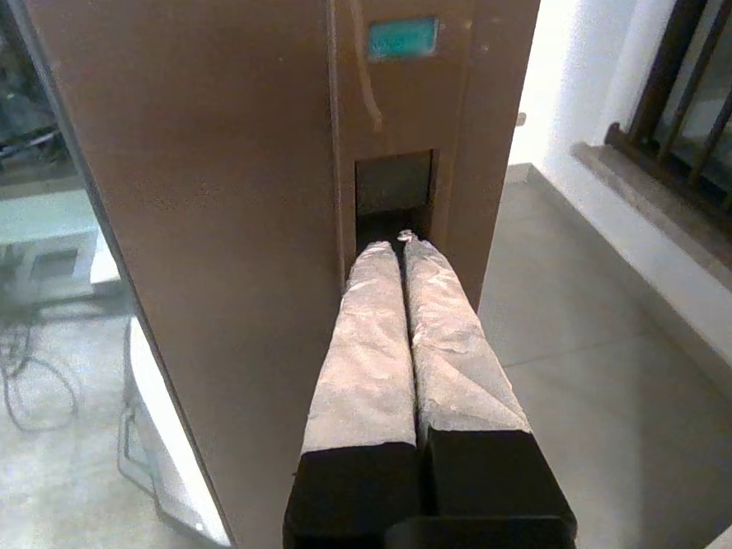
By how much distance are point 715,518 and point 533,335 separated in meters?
0.616

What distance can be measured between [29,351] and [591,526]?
58.90 inches

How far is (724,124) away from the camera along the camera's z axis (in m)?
1.494

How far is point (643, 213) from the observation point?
1.667 metres

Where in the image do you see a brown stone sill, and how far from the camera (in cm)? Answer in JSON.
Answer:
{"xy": [688, 232], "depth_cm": 152.0}

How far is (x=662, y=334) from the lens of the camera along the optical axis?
1.595 m

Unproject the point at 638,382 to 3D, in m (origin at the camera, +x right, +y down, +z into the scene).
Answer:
(0.750, 0.297, 1.482)

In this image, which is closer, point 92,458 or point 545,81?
point 92,458

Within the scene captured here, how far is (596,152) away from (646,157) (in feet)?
0.584

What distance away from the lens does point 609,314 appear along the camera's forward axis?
65.22 inches

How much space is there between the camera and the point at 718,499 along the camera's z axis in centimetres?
123.3

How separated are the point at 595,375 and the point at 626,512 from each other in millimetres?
383

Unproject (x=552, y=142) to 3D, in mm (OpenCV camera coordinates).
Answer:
(698, -496, 2039)

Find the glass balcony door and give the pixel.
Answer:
(218, 232)

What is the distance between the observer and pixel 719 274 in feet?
4.710

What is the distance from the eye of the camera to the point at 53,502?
1.140m

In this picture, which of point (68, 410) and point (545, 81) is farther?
point (545, 81)

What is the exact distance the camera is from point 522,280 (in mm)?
1760

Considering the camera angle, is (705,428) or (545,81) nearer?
(705,428)
